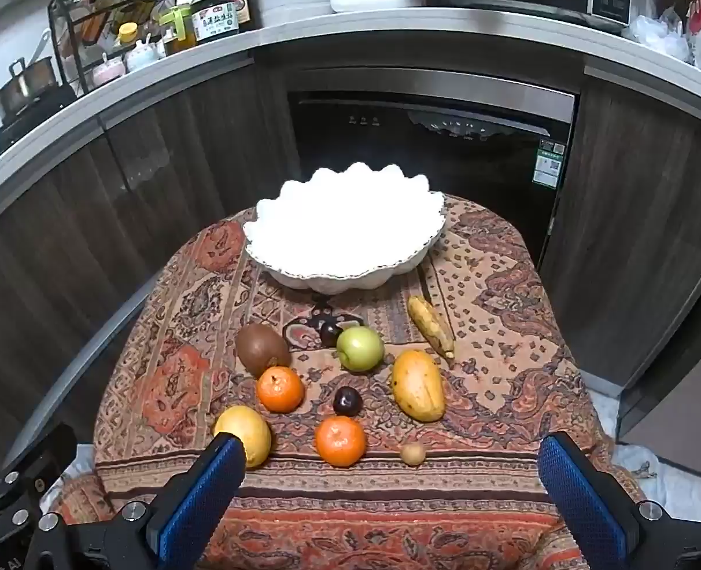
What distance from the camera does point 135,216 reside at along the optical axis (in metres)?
0.580

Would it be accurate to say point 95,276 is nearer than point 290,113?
Yes

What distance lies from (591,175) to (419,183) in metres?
0.291

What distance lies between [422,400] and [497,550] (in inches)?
6.08

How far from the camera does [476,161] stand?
0.593 meters

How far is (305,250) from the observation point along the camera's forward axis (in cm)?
53.4

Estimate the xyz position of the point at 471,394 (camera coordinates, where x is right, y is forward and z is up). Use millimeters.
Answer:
(121, 333, -110)

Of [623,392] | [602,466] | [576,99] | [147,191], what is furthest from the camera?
[623,392]

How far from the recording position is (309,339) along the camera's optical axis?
421 mm

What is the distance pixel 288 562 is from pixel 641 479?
32.7 centimetres

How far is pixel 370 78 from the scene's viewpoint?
59.6 centimetres

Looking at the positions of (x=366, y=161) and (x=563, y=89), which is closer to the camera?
(x=563, y=89)

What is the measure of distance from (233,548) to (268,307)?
302mm

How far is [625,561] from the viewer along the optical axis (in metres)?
0.040

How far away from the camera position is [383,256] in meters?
0.504

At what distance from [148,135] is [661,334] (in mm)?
1081

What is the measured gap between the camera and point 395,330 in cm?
41.1

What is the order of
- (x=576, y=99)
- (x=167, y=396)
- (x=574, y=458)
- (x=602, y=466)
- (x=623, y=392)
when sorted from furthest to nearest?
(x=623, y=392) > (x=576, y=99) > (x=167, y=396) > (x=602, y=466) > (x=574, y=458)

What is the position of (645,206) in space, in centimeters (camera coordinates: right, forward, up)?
(47.4, 42.9, 15.0)

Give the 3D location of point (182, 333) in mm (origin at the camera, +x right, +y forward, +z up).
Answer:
(-236, 456, -60)

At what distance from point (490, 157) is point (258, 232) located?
16.12 inches

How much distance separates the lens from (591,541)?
55 millimetres

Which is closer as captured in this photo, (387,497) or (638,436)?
(387,497)
